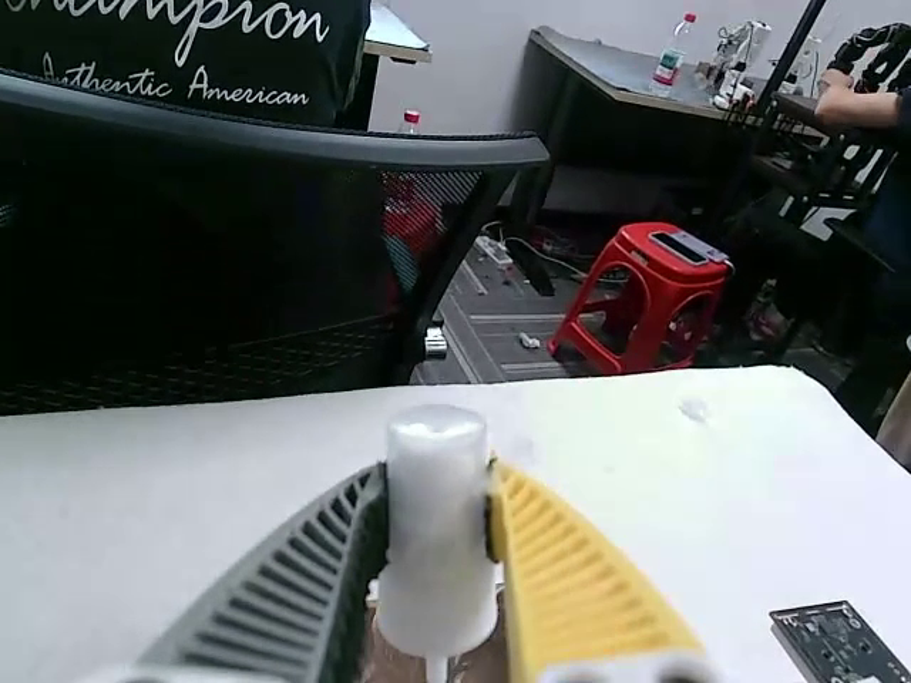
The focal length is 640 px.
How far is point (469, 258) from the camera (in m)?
2.167
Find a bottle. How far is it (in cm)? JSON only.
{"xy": [672, 57], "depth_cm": 179.4}
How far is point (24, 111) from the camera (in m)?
0.349
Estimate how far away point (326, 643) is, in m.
0.080
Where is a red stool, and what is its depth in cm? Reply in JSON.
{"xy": [665, 305], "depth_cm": 163.0}
